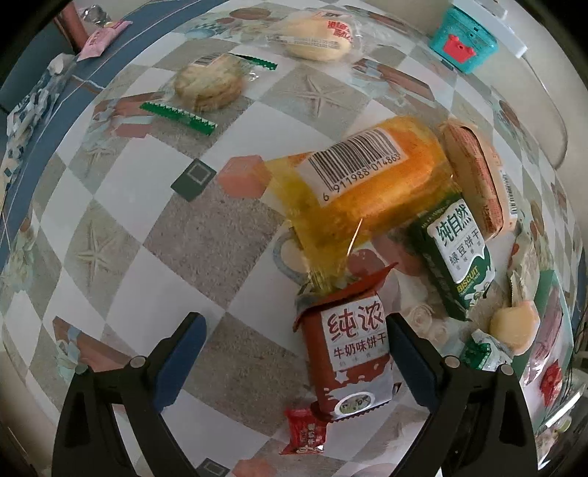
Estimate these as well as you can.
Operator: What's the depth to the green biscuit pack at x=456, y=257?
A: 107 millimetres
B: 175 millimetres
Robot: A
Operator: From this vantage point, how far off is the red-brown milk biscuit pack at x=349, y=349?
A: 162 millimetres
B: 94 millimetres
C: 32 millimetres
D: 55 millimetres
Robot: B
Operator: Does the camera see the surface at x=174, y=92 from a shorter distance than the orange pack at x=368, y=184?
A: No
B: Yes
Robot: A
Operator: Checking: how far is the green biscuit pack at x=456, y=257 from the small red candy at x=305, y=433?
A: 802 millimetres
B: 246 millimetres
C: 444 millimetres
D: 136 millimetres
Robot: D
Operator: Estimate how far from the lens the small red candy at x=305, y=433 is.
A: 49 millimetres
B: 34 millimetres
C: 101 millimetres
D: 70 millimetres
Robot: C
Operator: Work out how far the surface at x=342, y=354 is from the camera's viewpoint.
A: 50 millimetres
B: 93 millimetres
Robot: B
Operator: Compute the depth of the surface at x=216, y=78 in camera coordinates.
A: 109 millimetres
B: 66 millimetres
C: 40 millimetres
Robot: A
